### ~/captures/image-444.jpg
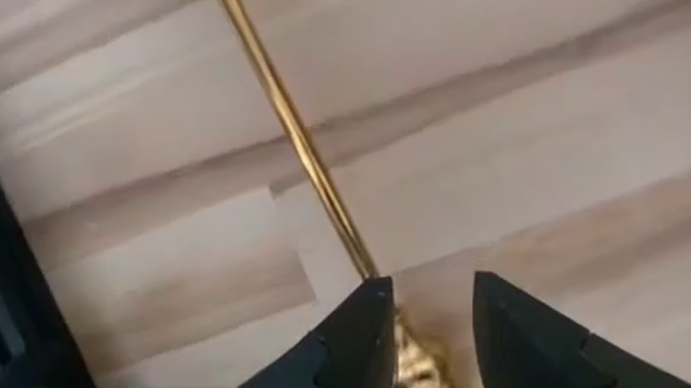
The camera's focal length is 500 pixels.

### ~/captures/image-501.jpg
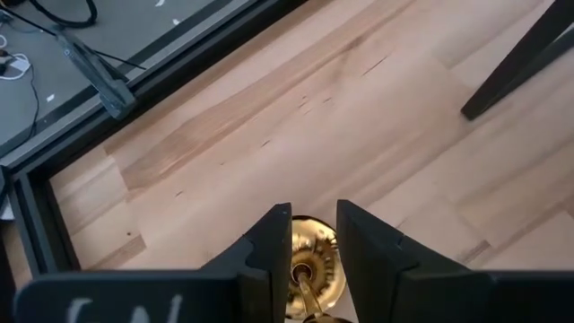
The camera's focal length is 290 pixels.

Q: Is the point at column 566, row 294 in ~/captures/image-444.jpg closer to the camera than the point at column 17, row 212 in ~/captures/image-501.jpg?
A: yep
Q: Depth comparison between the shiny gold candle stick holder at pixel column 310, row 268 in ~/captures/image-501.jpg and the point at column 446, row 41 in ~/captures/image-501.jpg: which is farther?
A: the point at column 446, row 41 in ~/captures/image-501.jpg
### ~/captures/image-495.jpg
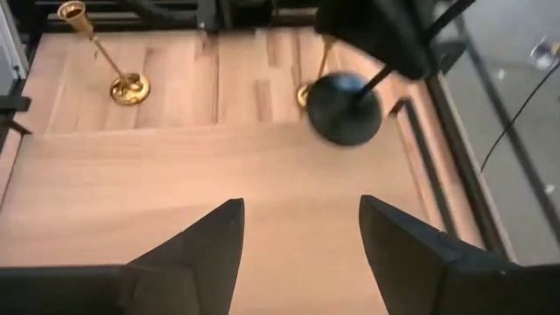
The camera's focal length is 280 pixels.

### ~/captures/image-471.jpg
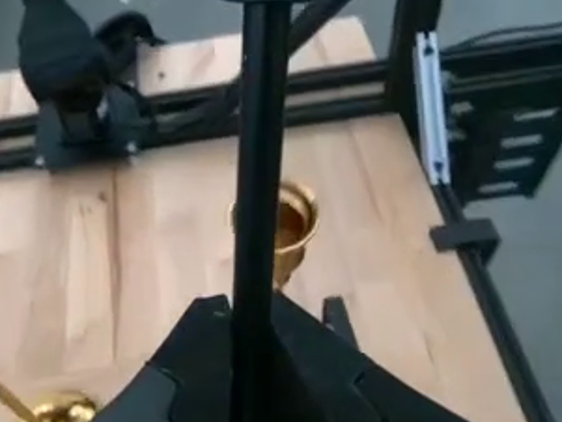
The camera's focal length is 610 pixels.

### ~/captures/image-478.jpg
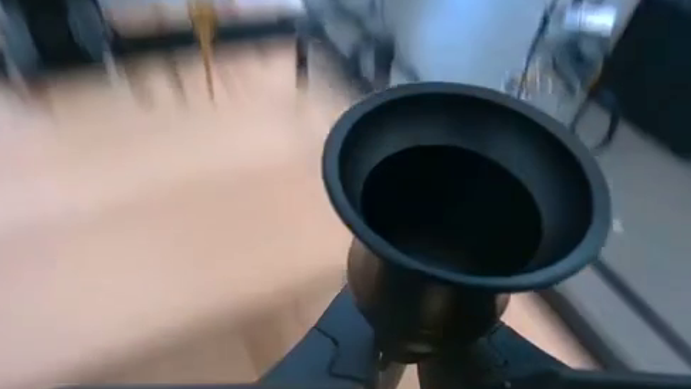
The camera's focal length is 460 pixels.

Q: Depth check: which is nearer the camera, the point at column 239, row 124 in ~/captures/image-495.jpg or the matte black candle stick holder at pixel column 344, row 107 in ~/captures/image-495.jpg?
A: the matte black candle stick holder at pixel column 344, row 107 in ~/captures/image-495.jpg
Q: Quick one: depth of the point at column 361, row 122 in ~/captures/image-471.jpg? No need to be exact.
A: 0.72 metres
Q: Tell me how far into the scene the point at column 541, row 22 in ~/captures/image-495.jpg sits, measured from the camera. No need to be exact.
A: 1.86 metres
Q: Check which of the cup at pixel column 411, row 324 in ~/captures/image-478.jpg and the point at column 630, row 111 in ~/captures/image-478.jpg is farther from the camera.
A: the point at column 630, row 111 in ~/captures/image-478.jpg
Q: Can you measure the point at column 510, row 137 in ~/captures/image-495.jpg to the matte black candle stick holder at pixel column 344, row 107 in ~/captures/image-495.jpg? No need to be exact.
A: 1.71 metres
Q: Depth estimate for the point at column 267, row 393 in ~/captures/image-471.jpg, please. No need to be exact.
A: 0.09 metres
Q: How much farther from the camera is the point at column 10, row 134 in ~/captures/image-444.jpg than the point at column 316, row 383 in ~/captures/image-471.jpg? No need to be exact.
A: 0.12 metres
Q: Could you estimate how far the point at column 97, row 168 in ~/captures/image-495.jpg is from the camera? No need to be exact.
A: 0.28 metres
